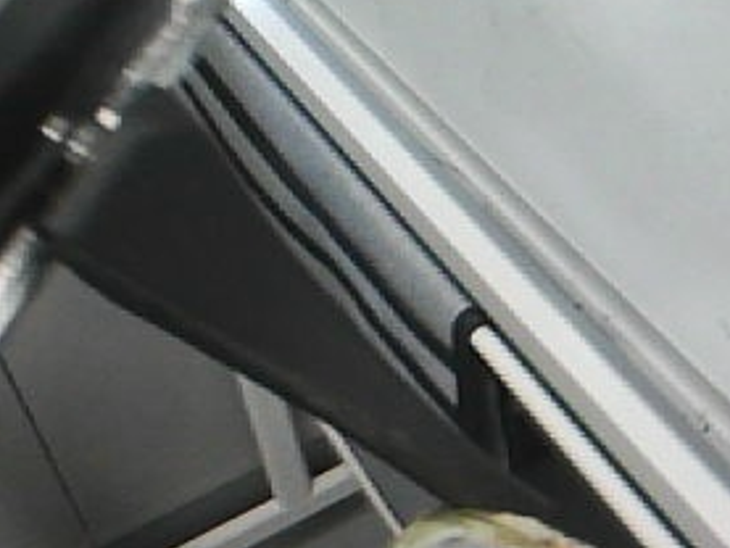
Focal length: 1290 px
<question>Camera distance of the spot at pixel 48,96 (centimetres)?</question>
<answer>15.9 centimetres</answer>
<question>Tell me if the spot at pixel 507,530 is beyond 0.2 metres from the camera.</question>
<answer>No</answer>
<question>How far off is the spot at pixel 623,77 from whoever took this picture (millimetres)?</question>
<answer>320 millimetres</answer>
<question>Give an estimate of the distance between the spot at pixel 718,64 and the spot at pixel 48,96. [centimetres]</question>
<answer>16.9 centimetres</answer>
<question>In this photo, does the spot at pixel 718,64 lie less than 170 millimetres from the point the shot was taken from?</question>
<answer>No</answer>
